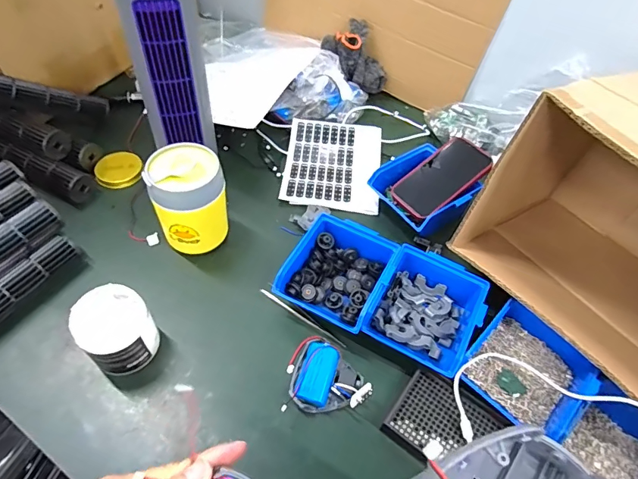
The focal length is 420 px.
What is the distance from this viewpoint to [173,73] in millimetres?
534

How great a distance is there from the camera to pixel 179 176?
0.502 m

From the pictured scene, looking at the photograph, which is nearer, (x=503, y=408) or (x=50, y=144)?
(x=503, y=408)

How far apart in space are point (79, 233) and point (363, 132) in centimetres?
48.4

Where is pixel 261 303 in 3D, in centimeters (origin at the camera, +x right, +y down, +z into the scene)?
(-7.6, 8.4, 55.8)

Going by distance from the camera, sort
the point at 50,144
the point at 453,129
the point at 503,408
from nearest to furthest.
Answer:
the point at 503,408 < the point at 50,144 < the point at 453,129

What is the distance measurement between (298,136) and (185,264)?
31.4 cm

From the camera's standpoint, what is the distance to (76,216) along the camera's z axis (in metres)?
0.627

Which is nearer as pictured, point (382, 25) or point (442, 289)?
point (442, 289)

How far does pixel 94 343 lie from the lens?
1.488ft

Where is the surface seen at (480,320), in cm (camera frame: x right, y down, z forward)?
(18.4, 9.3, 48.3)

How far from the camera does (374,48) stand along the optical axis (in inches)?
33.40

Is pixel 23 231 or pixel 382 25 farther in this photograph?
pixel 382 25

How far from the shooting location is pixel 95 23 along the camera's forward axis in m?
0.760

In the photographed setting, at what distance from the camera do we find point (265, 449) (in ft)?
1.477

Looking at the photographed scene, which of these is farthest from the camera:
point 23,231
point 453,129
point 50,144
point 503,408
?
point 453,129

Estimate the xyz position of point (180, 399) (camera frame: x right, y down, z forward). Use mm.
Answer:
(-156, 179, 476)

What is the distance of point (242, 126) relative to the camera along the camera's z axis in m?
0.672

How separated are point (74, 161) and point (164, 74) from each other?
24.3 centimetres

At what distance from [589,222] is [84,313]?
2.361 ft

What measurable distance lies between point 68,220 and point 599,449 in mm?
737

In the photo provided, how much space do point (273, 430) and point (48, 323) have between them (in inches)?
12.01

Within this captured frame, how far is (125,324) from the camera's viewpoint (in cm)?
47.9
